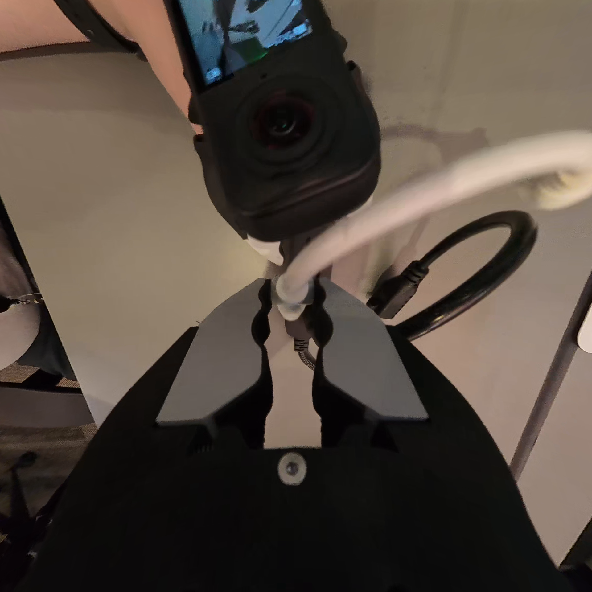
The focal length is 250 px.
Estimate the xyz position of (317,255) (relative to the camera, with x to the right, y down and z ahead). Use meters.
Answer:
(0.007, -0.014, 0.084)

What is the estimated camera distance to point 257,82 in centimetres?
6.1

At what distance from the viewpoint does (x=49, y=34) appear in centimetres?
16.2

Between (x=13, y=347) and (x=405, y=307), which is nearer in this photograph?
(x=405, y=307)

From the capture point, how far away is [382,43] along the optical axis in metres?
0.191

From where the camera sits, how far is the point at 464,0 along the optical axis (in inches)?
7.20

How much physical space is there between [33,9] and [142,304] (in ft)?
0.705

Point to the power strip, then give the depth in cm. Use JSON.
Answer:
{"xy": [296, 326], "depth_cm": 25.8}

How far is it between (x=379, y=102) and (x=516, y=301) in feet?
0.817

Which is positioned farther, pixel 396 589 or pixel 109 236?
pixel 109 236

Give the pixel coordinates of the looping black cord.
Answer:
(499, 265)

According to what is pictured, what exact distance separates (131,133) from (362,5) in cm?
20.5

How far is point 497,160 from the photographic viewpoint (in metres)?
0.068

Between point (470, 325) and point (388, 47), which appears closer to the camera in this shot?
point (388, 47)

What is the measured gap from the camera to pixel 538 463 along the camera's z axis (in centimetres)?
36.8

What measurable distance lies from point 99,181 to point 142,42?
13.9 centimetres

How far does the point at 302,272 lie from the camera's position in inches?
3.69

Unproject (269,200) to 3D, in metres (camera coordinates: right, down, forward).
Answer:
(-0.007, -0.024, 0.062)

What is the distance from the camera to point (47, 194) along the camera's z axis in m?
0.226
